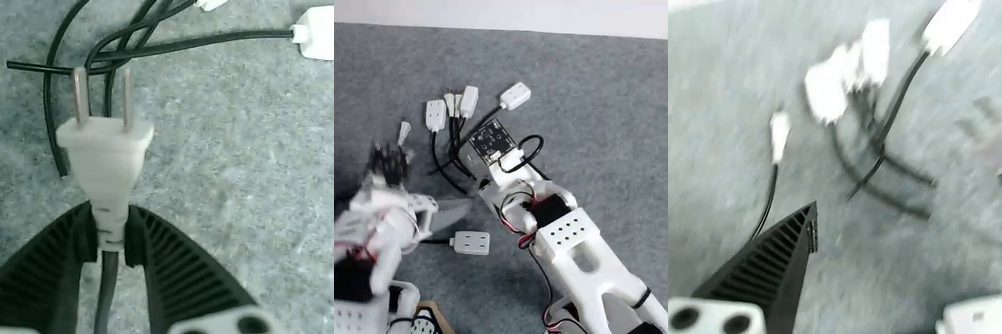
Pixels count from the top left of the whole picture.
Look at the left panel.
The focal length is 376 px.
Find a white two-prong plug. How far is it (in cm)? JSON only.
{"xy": [104, 152], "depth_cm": 9.4}
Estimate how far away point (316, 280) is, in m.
0.20
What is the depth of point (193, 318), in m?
0.08
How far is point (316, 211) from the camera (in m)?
0.21
